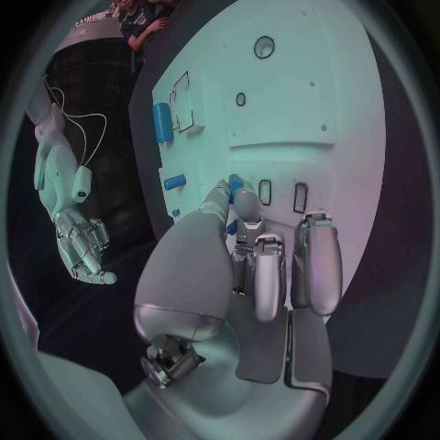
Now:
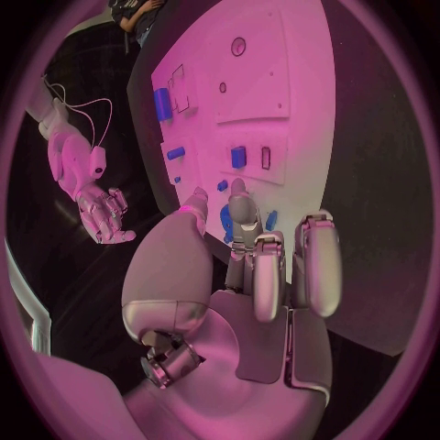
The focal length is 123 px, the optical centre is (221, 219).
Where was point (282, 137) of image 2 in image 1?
[325, 170]
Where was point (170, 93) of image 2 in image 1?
[171, 108]
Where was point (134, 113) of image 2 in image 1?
[134, 133]
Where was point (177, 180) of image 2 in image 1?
[175, 213]
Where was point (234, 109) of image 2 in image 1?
[256, 128]
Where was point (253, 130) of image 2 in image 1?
[282, 159]
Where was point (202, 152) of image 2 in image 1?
[207, 184]
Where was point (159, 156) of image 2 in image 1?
[157, 184]
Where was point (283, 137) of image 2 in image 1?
[326, 171]
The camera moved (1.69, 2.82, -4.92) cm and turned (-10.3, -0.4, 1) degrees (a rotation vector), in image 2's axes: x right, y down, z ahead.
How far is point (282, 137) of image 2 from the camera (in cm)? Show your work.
Same point in image 1: (325, 170)
Lens distortion: too large to triangulate
Depth by eye ≈ 12.0 cm
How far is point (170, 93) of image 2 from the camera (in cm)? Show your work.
Same point in image 1: (171, 108)
Lens distortion: too large to triangulate
Depth by eye ≈ 19.7 cm
